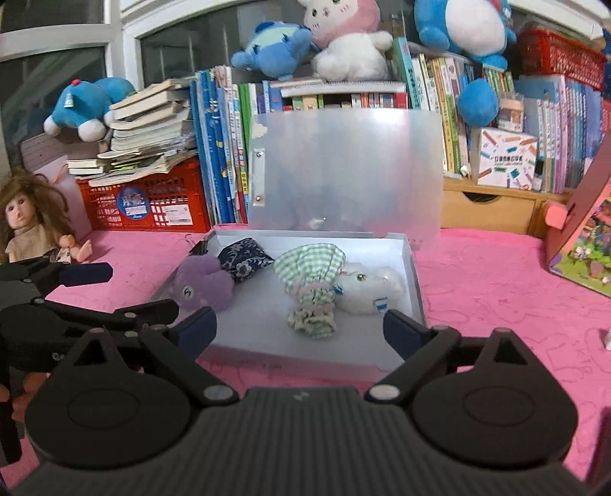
(1) At what distance from the camera does the white plush located at (371, 290) appear (cm)?
Solution: 28.5 cm
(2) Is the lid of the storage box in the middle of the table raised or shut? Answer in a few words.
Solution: Raised, standing upright
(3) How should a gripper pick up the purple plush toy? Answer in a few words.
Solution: Squeeze gently around its body
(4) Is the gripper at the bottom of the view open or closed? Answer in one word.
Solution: Open
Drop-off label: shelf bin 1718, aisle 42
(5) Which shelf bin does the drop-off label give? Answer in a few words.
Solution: Shelf bin 1718
(6) How far from the camera would you say pixel (277, 180) is (cm)?
Solution: 45.9 cm
